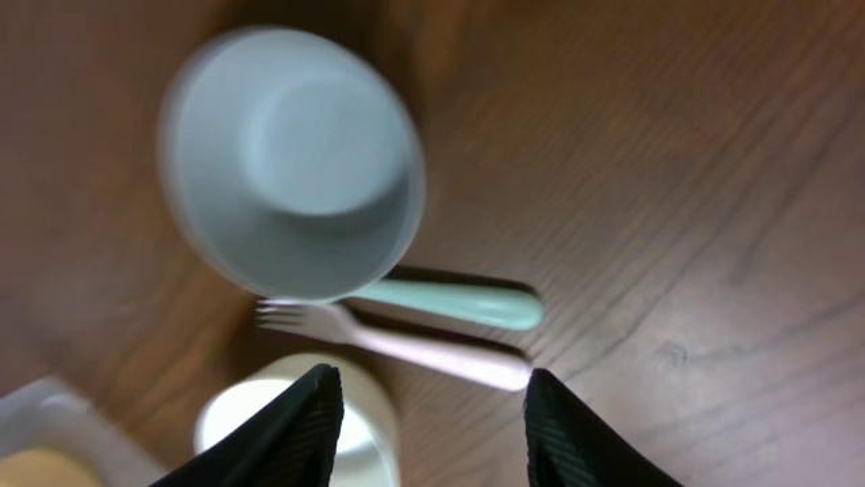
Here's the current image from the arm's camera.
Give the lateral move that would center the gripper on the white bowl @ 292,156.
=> I'd say 7.4 cm left.
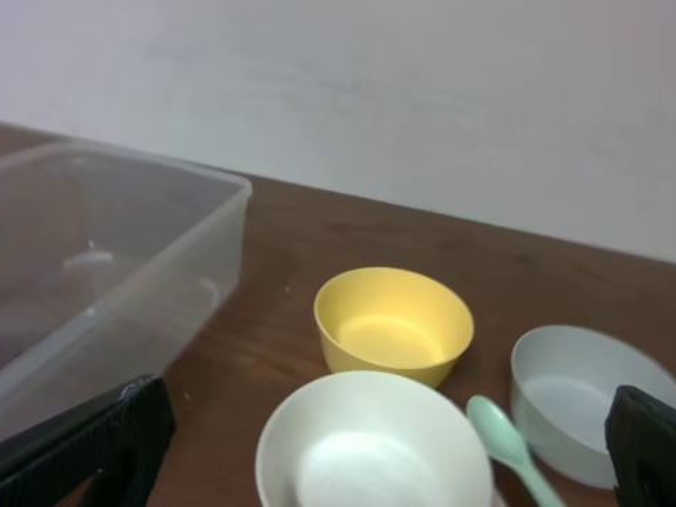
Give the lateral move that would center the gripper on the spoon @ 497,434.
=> I'd say 7.6 cm right.
